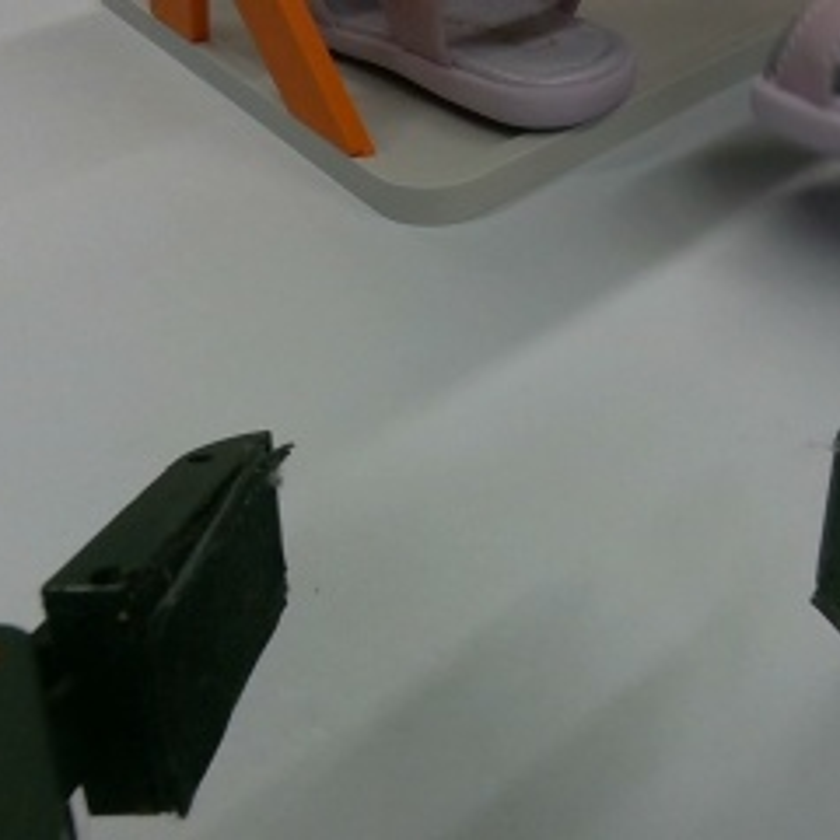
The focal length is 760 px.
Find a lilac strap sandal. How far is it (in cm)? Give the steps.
Location: (523, 61)
Edge pixels: (376, 64), (635, 64)
Apparent size = 635 - 376 = 259 px
True size: about 8.0 cm
Depth = focal length * true size / apparent size = 760 * 8.0 / 259 = 23.5 cm
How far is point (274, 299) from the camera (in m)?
0.195
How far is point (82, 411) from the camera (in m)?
0.173
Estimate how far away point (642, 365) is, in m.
0.175
